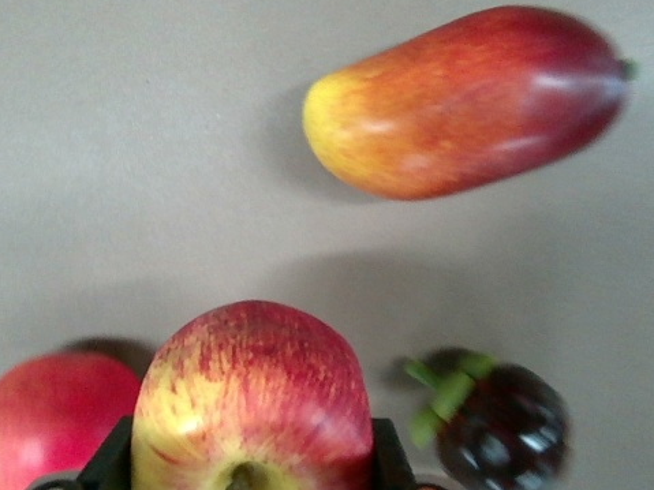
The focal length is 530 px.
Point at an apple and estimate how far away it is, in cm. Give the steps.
Location: (251, 426)
Edges: (133, 440), (372, 440)
Apparent span = 372 − 133 = 239 px
True span ≈ 6.2 cm
Distance = focal length × true span ÷ apparent span = 530 × 6.2 ÷ 239 = 13.7 cm
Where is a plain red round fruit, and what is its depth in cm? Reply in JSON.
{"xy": [43, 419], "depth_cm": 21.3}
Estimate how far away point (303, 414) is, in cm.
13.0
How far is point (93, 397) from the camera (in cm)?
22.4
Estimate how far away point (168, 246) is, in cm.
25.7
